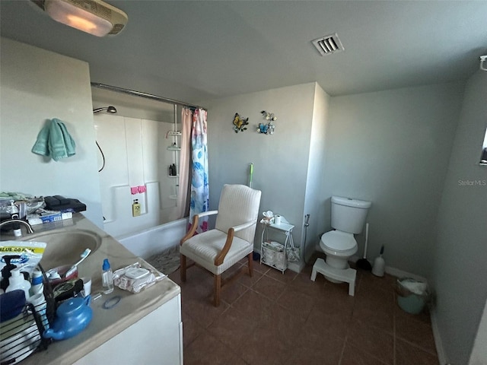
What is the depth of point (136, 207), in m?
2.896
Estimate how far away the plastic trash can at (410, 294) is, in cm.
167.0
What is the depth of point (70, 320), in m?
0.548
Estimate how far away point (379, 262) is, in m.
2.119
